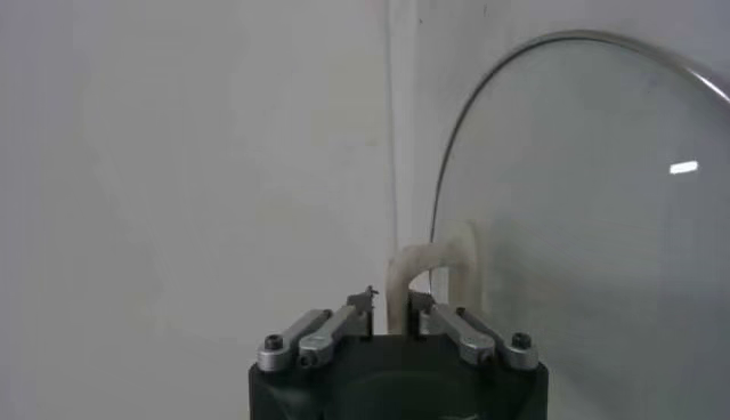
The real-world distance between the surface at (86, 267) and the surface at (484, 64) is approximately 503 mm.
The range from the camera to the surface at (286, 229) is 507 mm.
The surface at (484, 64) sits 259 mm from the camera.
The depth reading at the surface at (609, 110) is 148 mm.
